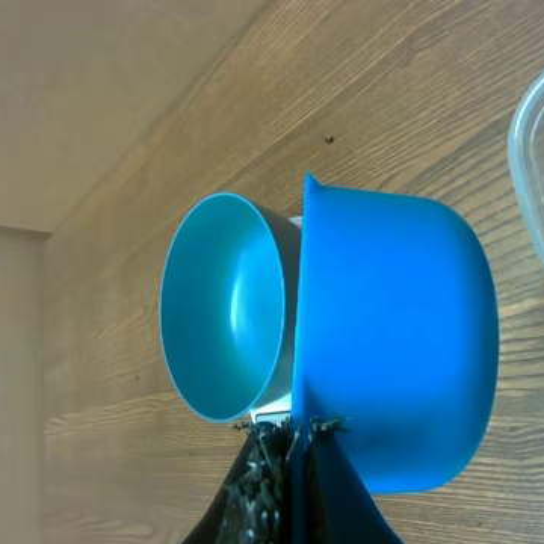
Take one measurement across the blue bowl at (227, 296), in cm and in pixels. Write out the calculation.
True span ≈ 16.4 cm
Opposite edges: (220, 421), (235, 195)
Span in the image = sqrt((235 - 220)^2 + (421 - 195)^2) = 226 px
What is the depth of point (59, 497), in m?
0.857
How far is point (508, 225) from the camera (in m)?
0.308
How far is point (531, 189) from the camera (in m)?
0.231
